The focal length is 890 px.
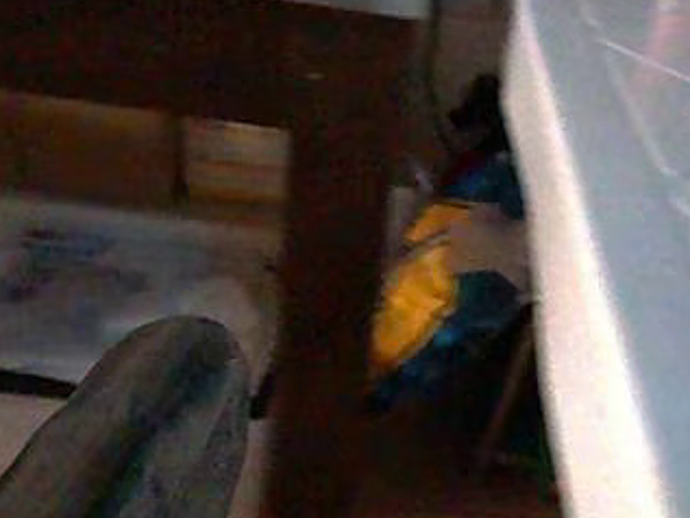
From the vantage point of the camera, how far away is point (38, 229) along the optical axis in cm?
104.8

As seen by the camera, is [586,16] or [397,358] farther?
[397,358]

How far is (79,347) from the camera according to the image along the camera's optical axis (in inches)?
35.34

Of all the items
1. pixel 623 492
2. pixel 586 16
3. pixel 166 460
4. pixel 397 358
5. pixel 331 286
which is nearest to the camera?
pixel 166 460

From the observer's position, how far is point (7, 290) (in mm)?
959

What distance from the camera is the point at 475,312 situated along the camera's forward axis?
0.825 m

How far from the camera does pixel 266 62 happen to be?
47.7 cm

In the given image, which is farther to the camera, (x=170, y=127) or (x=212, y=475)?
(x=170, y=127)

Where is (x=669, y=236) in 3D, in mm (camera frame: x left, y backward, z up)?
(-91, -238, 7)

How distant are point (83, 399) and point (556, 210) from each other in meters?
0.207

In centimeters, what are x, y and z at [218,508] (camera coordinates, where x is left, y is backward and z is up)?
(1.3, -9.5, -2.7)

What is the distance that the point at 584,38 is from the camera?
39.8 cm

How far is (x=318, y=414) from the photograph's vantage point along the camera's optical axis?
608 mm

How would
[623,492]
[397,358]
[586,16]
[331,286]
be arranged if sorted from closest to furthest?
[623,492]
[586,16]
[331,286]
[397,358]

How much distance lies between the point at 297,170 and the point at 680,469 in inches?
14.80

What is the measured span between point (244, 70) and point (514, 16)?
0.144 meters

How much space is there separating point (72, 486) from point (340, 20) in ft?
1.339

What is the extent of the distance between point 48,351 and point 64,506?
2.845 feet

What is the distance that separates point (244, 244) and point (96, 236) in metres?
0.161

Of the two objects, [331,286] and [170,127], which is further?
[170,127]

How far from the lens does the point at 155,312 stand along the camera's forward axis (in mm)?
935

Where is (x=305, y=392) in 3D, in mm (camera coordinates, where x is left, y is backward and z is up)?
(25, -598, -90)

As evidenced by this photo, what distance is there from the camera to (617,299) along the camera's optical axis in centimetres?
20.8
